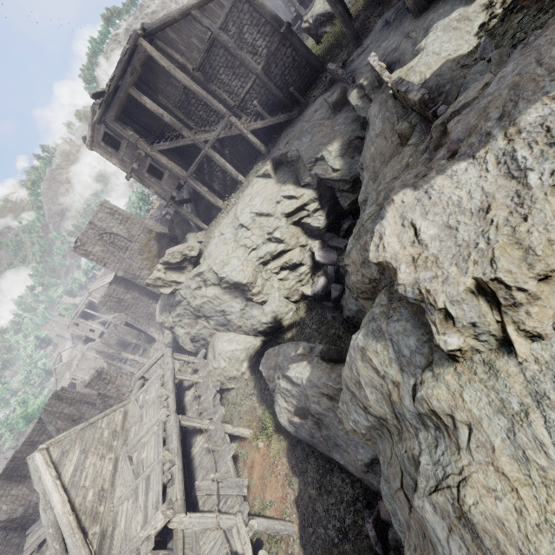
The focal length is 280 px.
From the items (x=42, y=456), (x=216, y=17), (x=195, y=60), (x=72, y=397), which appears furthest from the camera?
(x=72, y=397)

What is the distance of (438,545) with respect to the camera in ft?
8.99

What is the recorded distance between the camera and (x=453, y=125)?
4148 millimetres

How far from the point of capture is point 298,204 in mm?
14805

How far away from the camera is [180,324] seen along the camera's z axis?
1989 cm

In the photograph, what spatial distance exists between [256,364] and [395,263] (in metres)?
14.6

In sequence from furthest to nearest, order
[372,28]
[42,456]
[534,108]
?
[372,28]
[42,456]
[534,108]

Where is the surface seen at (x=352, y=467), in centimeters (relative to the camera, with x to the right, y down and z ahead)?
(235, 596, 869)

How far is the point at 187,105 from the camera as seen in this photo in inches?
688

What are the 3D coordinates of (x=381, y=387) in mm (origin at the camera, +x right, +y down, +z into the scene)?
(1485, 1559, 3943)

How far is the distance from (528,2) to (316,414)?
1122cm

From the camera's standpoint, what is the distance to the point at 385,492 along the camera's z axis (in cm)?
417

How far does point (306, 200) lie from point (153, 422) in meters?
12.9

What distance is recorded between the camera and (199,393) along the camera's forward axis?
15891 millimetres

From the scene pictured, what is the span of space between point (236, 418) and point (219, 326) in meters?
5.53

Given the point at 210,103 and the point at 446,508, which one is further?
the point at 210,103

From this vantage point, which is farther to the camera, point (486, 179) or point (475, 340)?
point (486, 179)

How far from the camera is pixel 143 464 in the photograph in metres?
10.9

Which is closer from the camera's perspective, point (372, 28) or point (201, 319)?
point (372, 28)

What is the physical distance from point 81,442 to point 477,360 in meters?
15.0

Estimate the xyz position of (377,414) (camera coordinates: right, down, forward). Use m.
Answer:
(1.45, 1.99, 4.03)

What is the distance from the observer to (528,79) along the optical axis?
10.7ft

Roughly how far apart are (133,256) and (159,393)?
1987 centimetres
